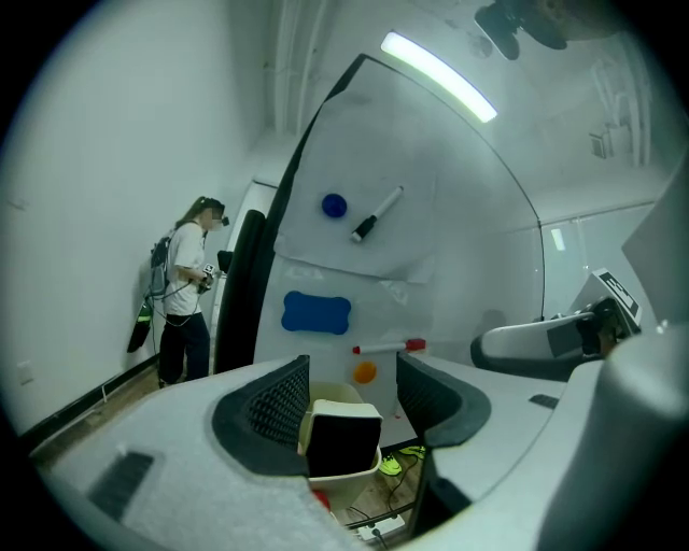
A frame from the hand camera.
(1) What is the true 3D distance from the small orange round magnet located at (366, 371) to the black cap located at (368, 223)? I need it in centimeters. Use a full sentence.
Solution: The real-world distance between the small orange round magnet located at (366, 371) and the black cap located at (368, 223) is approximately 18.3 cm.
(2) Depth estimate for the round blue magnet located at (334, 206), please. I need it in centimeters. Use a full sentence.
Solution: The distance between the lens and the round blue magnet located at (334, 206) is 17.8 cm.
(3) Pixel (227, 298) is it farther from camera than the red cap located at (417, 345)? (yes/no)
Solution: no
